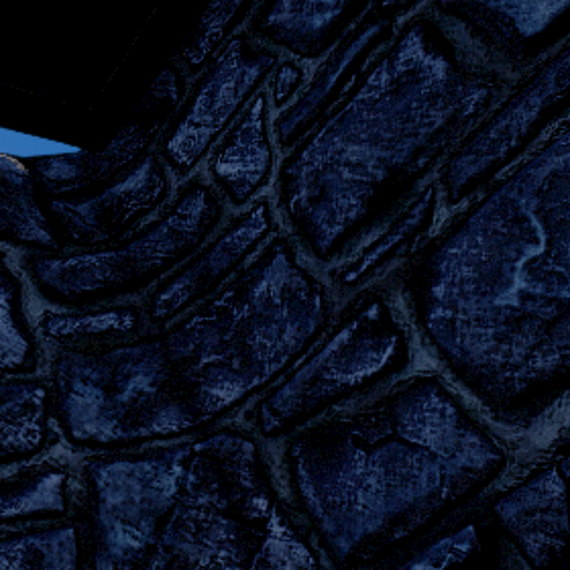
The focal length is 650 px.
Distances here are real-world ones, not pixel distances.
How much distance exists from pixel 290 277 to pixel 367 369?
18.7 inches

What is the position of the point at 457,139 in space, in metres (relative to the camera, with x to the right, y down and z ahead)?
(0.55, -0.49, 2.21)

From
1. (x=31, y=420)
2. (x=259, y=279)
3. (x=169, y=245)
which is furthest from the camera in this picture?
(x=169, y=245)

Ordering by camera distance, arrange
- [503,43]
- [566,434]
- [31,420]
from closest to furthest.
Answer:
[566,434]
[503,43]
[31,420]

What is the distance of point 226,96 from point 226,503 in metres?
1.71

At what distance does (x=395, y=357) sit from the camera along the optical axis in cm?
231

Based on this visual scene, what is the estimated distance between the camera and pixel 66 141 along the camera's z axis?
3.08m

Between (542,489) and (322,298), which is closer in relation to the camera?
(542,489)

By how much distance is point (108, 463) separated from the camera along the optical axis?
7.92 ft

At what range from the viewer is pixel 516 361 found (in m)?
2.07

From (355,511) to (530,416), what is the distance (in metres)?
0.70

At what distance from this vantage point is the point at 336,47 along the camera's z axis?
99.6 inches

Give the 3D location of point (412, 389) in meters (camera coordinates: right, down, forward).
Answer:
(0.40, 0.33, 2.27)

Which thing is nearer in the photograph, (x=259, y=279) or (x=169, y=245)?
(x=259, y=279)

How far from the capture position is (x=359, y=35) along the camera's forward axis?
97.2 inches

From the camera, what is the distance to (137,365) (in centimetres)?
276

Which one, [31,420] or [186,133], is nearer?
[31,420]

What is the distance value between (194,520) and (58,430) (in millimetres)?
591

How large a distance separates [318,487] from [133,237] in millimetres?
1425

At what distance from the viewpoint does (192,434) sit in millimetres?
2659

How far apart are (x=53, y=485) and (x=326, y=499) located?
0.95 metres

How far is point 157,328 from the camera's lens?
290cm

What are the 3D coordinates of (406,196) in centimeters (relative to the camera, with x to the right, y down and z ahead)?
(40, -32, 231)
